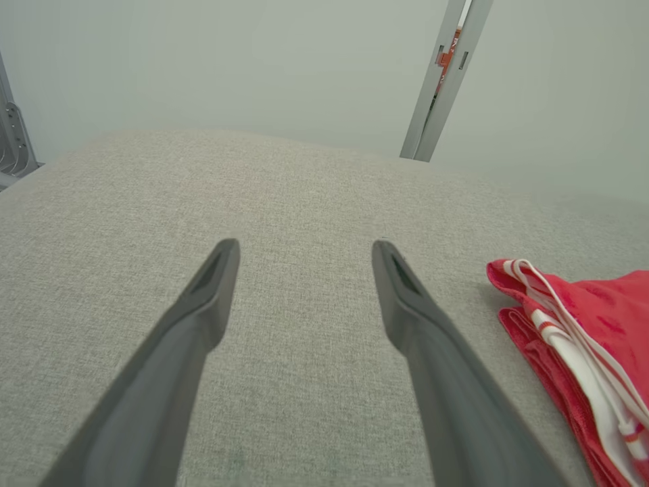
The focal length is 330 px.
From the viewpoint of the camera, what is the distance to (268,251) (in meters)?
0.262

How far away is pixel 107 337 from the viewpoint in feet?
0.607

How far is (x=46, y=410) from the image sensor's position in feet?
0.502

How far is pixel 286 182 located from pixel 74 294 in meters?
0.219

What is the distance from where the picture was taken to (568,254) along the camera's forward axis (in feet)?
1.098

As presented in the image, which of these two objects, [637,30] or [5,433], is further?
[637,30]

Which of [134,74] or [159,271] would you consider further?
[134,74]

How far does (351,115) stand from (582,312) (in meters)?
0.628

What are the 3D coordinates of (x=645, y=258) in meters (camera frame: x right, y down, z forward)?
(0.337, 0.016, 0.359)

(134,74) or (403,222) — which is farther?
(134,74)

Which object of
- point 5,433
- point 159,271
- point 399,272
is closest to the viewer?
point 399,272

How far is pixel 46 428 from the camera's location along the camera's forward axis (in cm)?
14.8

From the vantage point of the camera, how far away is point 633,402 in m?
0.183

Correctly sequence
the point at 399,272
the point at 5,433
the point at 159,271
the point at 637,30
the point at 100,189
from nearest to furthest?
the point at 399,272 < the point at 5,433 < the point at 159,271 < the point at 100,189 < the point at 637,30

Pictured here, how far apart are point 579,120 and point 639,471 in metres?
0.800

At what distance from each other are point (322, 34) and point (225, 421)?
707 mm

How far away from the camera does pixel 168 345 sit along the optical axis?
0.067 meters

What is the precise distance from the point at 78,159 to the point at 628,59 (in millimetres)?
996

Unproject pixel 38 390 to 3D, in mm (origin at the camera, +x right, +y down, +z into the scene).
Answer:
(-150, 78, 158)

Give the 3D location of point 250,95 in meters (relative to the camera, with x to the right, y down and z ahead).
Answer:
(-0.168, -0.337, 0.722)

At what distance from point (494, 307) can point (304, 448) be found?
17.5cm

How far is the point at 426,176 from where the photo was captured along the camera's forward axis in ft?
1.426

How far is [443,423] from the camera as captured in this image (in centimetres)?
6.6
